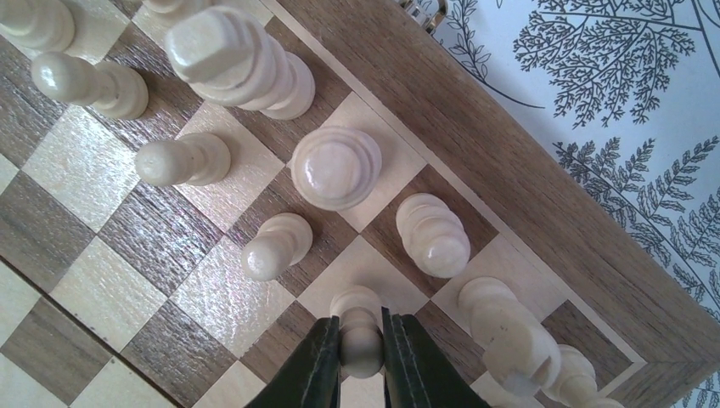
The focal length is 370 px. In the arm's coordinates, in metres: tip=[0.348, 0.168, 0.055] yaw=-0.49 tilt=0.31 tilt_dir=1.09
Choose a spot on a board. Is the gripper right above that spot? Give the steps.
Board: at (141, 326)
Going straight down, the gripper lands at: (368, 336)
Error right in the picture ≈ -0.077 m
Error up in the picture ≈ -0.009 m, after correcting for the viewing angle (in raw pixels, the point is above the landing spot)
Picture right, in the arm's axes = (cos(yaw), sin(yaw)) = (cos(-0.49), sin(-0.49)) = (0.882, -0.471)
Picture up, in the arm's axes = (-sin(yaw), cos(yaw)) = (0.471, 0.882)
Move = error right × picture right + error up × picture up = -0.077 × (0.882, -0.471) + (-0.009) × (0.471, 0.882) = (-0.072, 0.028) m
Goal = tip + move = (0.348, 0.168) + (-0.072, 0.028) = (0.276, 0.196) m
Distance to move = √((-0.072)² + 0.028²) = 0.077 m
Lined up (within 0.02 m)? 0.077 ≥ 0.02, so no
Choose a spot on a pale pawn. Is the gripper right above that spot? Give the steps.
Pale pawn: at (188, 161)
Going straight down, the gripper lands at: (368, 336)
Error right in the picture ≈ -0.044 m
Error up in the picture ≈ 0.046 m
Picture right, in the arm's axes = (cos(yaw), sin(yaw)) = (cos(-0.49), sin(-0.49)) = (0.882, -0.471)
Picture up, in the arm's axes = (-sin(yaw), cos(yaw)) = (0.471, 0.882)
Move = error right × picture right + error up × picture up = -0.044 × (0.882, -0.471) + 0.046 × (0.471, 0.882) = (-0.017, 0.061) m
Goal = tip + move = (0.348, 0.168) + (-0.017, 0.061) = (0.331, 0.229) m
Distance to move = √((-0.017)² + 0.061²) = 0.063 m
Lined up (within 0.02 m)? 0.063 ≥ 0.02, so no
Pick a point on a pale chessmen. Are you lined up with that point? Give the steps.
Pale chessmen: at (106, 85)
Going straight down, the gripper lands at: (368, 336)
Error right in the picture ≈ -0.068 m
Error up in the picture ≈ 0.066 m
Picture right, in the arm's axes = (cos(yaw), sin(yaw)) = (cos(-0.49), sin(-0.49)) = (0.882, -0.471)
Picture up, in the arm's axes = (-sin(yaw), cos(yaw)) = (0.471, 0.882)
Move = error right × picture right + error up × picture up = -0.068 × (0.882, -0.471) + 0.066 × (0.471, 0.882) = (-0.029, 0.090) m
Goal = tip + move = (0.348, 0.168) + (-0.029, 0.090) = (0.319, 0.258) m
Distance to move = √((-0.029)² + 0.090²) = 0.095 m
Lined up (within 0.02 m)? 0.095 ≥ 0.02, so no
